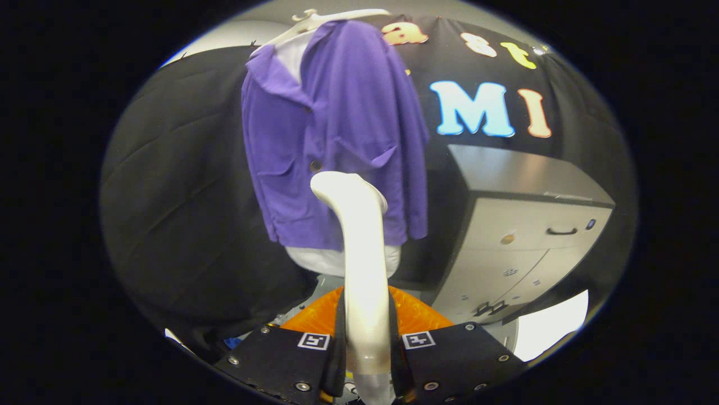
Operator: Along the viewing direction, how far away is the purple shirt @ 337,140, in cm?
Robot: around 26.7 centimeters
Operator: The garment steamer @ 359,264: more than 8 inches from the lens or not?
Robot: no
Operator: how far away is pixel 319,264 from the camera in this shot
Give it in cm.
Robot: around 45.1 centimeters
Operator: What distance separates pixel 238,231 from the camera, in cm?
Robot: around 78.8 centimeters
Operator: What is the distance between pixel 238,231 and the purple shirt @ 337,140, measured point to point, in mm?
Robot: around 843 millimeters
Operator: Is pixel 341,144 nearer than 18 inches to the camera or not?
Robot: yes
